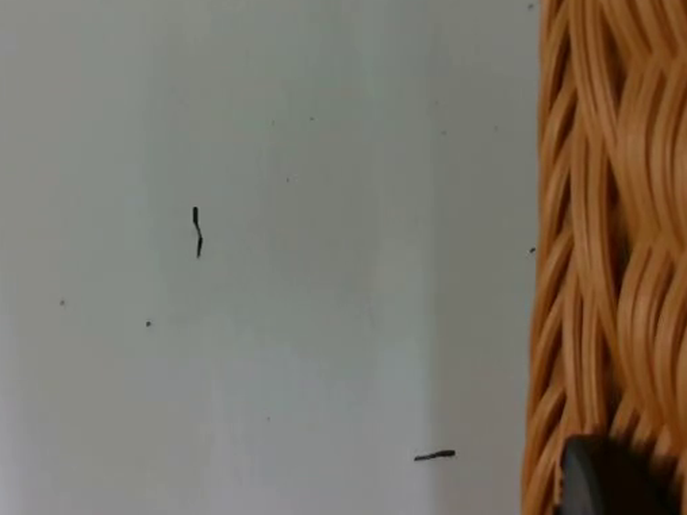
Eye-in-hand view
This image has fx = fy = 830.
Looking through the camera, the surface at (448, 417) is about 26 centimetres away.
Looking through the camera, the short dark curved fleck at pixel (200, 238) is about 22 centimetres away.
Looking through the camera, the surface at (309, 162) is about 24 centimetres away.
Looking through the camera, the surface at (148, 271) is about 22 centimetres away.
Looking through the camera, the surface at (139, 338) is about 22 centimetres away.
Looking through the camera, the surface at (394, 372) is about 25 centimetres away.
